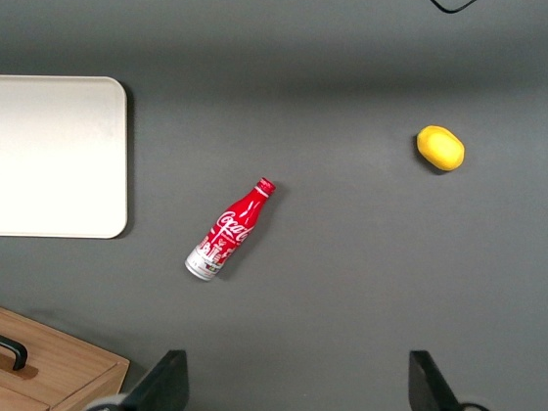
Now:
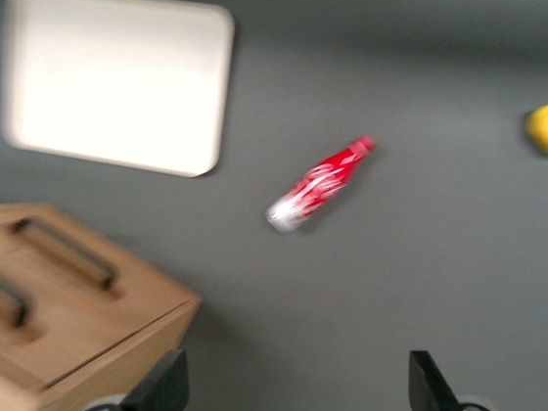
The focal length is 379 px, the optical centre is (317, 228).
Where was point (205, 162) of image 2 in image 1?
[119, 224]
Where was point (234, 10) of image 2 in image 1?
[124, 78]
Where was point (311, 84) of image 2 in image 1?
[210, 136]
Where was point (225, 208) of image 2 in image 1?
[143, 266]
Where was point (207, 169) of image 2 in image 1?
[122, 230]
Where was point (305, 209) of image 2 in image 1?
[221, 255]
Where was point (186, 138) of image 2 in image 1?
[95, 203]
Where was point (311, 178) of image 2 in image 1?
[222, 224]
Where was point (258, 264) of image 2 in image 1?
[184, 316]
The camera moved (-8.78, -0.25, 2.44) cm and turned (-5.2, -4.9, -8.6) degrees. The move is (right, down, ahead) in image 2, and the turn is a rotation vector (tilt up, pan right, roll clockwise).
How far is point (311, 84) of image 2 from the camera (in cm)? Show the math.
Match in image 1: (210, 136)
Lens distortion: small
Corrected for the turn = (210, 136) rotated by (5.2, 4.9, 8.6) degrees = (259, 88)
Shift in x = 259 - 311 = -52 px
Pixels from centre = 259 - 317 = -58 px
Depth = (focal length * move right - pixels from centre * move ahead) / shift = (379 * (-8.78) - (-58) * 2.44) / (-52) = (-3327.62 - (-141.52)) / (-52) = -3186.1 / (-52) = 61.3 cm
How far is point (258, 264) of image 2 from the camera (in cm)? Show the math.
Match in image 1: (184, 316)
Lens distortion: small
Corrected for the turn = (184, 316) rotated by (5.2, 4.9, 8.6) degrees = (212, 261)
Shift in x = 212 - 258 = -46 px
Pixels from centre = 212 - 317 = -105 px
Depth = (focal length * move right - pixels from centre * move ahead) / shift = (379 * (-8.78) - (-105) * 2.44) / (-46) = (-3327.62 - (-256.2)) / (-46) = -3071.42 / (-46) = 66.8 cm
